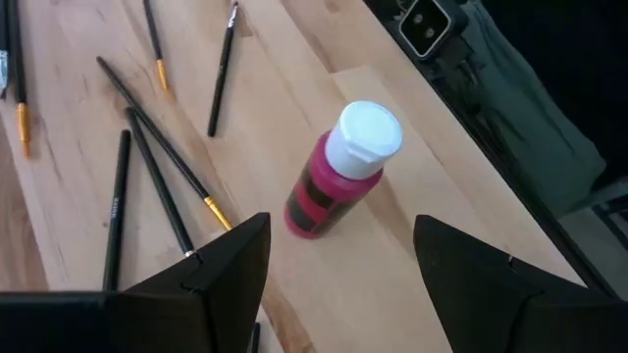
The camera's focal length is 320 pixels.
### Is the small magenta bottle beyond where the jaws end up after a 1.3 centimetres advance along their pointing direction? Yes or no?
Yes

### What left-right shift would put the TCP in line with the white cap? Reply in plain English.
For the white cap: 0.9 centimetres right.

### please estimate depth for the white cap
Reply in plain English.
12.2 centimetres from the camera.

